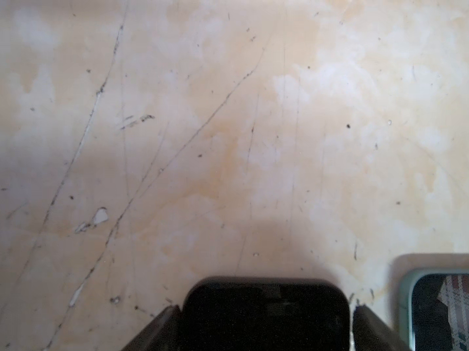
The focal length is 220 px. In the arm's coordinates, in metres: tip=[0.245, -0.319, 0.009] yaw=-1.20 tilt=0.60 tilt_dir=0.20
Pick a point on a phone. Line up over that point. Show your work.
Phone: at (264, 339)
Going straight down, the gripper lands at: (264, 321)
Offset right in the image ≈ 0.000 m
Offset up in the image ≈ -0.008 m
Image right, in the arm's axes = (cos(yaw), sin(yaw)) = (cos(-1.20), sin(-1.20)) = (0.362, -0.932)
Image up, in the arm's axes = (-sin(yaw), cos(yaw)) = (0.932, 0.362)
Move = offset right × image right + offset up × image up = 0.000 × (0.362, -0.932) + (-0.008) × (0.932, 0.362) = (-0.007, -0.003) m
New position = tip + move = (0.245, -0.319) + (-0.007, -0.003) = (0.238, -0.322) m
Distance to move = √((-0.007)² + (-0.003)²) = 0.008 m
Lined up before the move (within 0.02 m)? 0.008 < 0.02, so yes
